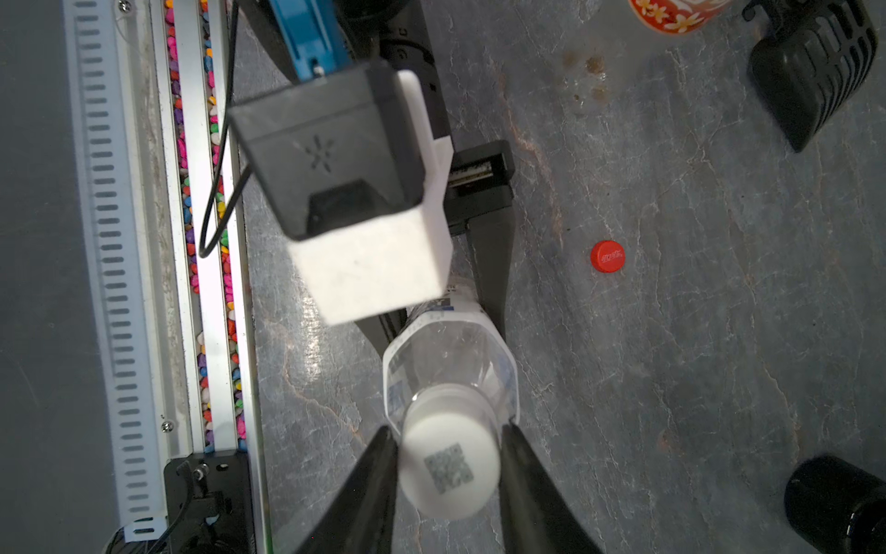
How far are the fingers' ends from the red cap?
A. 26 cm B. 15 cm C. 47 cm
A
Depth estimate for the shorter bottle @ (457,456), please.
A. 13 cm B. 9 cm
B
